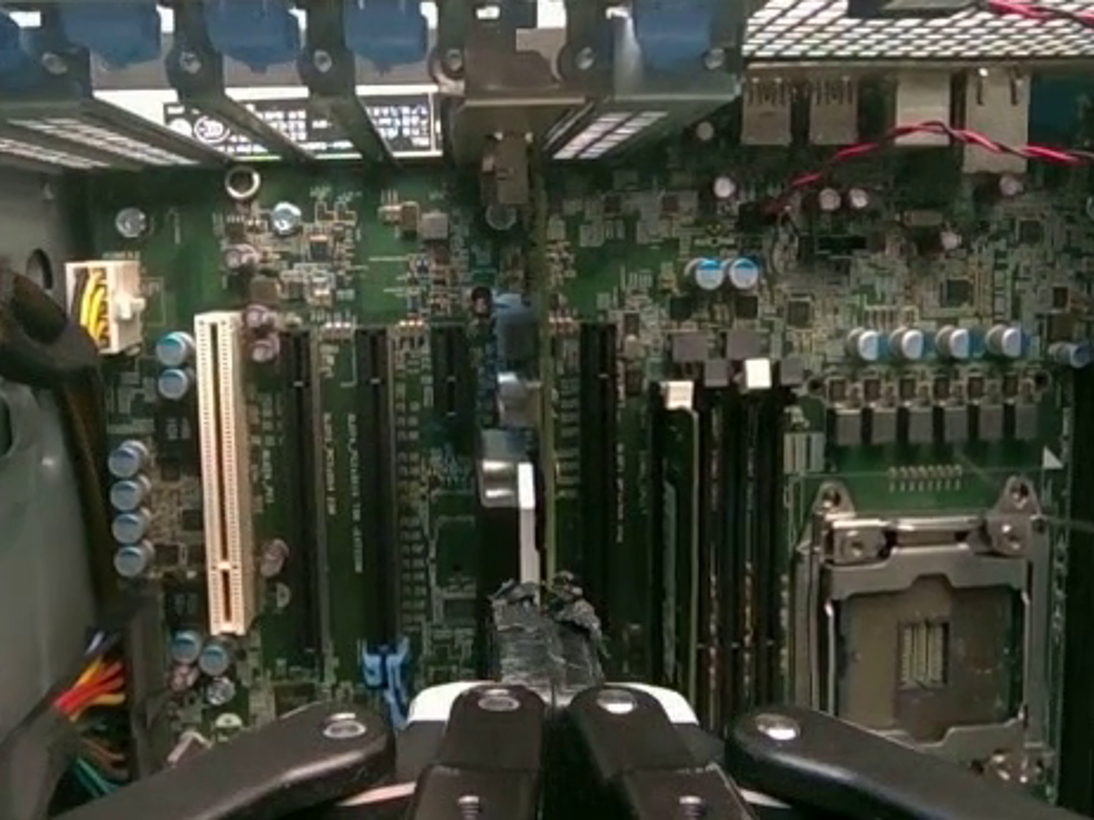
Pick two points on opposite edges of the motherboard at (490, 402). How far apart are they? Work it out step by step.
Physical size ~ 27.6 cm
Opposite edges: (105, 376), (1074, 442)
Size in pixels = sqrt((1074 - 105)**2 + (442 - 376)**2) = 971 px
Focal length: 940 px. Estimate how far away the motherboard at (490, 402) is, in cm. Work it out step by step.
Depth = focal length * physical size / size in pixels = 940 * 27.6 / 971 = 26.7 cm
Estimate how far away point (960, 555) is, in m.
0.266
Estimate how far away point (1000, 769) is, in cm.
27.3
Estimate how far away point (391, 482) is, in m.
0.258
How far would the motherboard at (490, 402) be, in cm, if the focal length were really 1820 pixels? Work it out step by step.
Depth = focal length * physical size / size in pixels = 1820 * 27.6 / 971 = 51.7 cm
